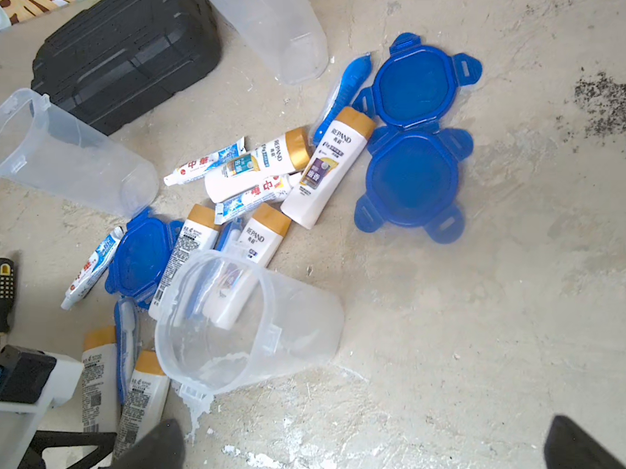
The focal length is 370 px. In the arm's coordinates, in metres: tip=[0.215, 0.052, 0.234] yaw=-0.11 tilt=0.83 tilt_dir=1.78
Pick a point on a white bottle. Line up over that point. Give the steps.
White bottle: pixel (350, 129)
Where the gripper would land: (453, 384)
Gap right in the picture: about -0.081 m
Gap up in the picture: about 0.214 m
Picture right, in the arm's axes = (cos(yaw), sin(yaw)) = (cos(-0.11), sin(-0.11)) = (0.994, -0.110)
Picture up, in the arm's axes = (-sin(yaw), cos(yaw)) = (0.110, 0.994)
Move = gap right * picture right + gap up * picture up = -0.081 * (0.994, -0.110) + 0.214 * (0.110, 0.994) = (-0.057, 0.222) m
Goal = tip + move = (0.215, 0.052) + (-0.057, 0.222) = (0.158, 0.274) m
Distance to move = sqrt((-0.057)^2 + 0.222^2) = 0.229 m
Lined up before moving (within 0.02 m)? 0.229 >= 0.02, so no
